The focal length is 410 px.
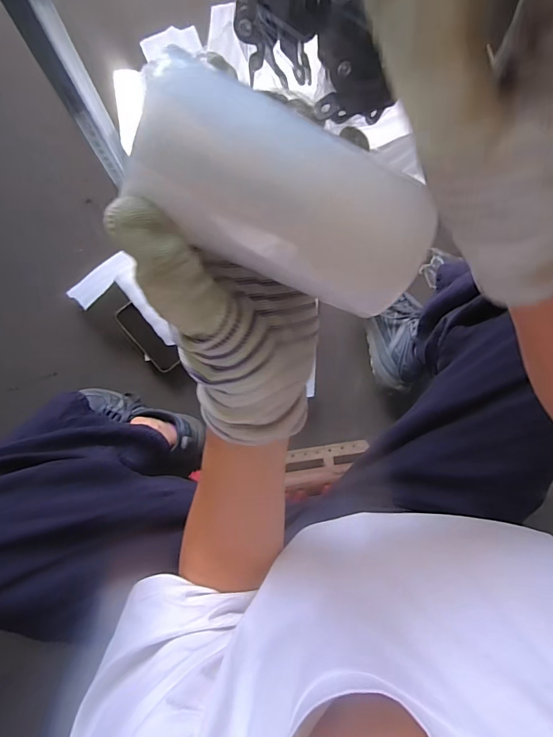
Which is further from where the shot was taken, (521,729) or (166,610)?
(166,610)

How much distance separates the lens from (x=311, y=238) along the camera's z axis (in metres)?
0.151

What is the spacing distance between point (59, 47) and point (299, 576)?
579 millimetres

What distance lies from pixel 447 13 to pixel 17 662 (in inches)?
45.92

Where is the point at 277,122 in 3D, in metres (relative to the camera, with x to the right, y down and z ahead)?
(0.000, -0.076, 0.128)

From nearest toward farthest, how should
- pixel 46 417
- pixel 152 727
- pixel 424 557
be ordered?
pixel 152 727, pixel 424 557, pixel 46 417

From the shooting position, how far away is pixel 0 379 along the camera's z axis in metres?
1.481

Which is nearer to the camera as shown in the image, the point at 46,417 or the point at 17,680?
the point at 46,417

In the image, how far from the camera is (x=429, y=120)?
0.374 ft

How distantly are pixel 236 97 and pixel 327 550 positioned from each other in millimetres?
270

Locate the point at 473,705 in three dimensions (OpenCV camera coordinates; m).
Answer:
(0.077, 0.131, 0.161)

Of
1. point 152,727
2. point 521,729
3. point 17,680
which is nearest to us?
point 521,729

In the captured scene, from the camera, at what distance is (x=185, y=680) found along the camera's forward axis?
20.8 cm

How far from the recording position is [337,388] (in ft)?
2.654

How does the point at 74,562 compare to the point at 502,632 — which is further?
the point at 74,562

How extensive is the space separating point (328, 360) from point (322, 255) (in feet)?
2.133

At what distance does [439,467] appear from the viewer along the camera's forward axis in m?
0.418

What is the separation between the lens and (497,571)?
0.220 metres

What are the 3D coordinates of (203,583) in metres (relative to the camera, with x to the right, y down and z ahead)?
(-0.050, 0.147, 0.281)

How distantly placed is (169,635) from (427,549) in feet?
0.544

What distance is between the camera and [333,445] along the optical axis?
804 millimetres

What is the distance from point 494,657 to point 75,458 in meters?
0.411

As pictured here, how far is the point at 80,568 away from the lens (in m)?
0.374
